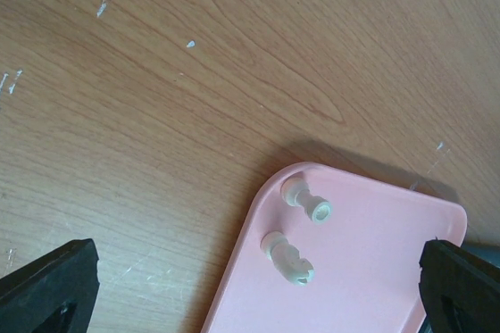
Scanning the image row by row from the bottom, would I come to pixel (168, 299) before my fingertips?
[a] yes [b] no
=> a
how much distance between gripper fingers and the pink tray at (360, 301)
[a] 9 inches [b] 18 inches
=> a
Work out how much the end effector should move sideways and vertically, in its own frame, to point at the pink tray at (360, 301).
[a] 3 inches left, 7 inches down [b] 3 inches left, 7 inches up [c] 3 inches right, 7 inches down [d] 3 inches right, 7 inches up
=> c
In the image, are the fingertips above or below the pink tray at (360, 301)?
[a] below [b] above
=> b
